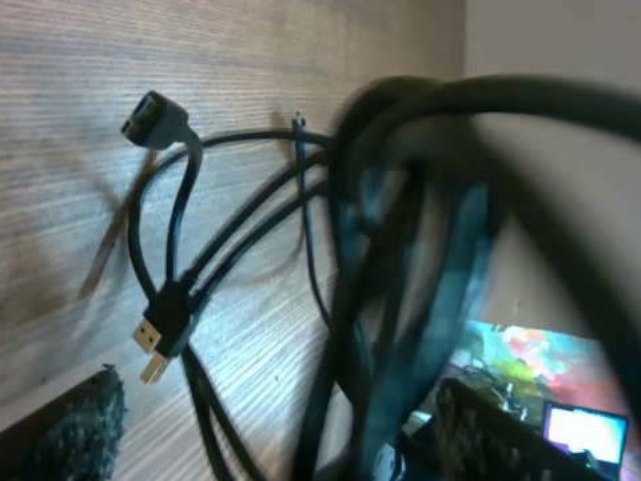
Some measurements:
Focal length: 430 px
Prompt: What's the depth to the USB plug seen at x=163, y=332? Round it.
Response: About 0.17 m.

Prompt: From the wrist camera, does the USB plug seen at x=163, y=332 show up left or right of the gripper?
Response: Confirmed: left.

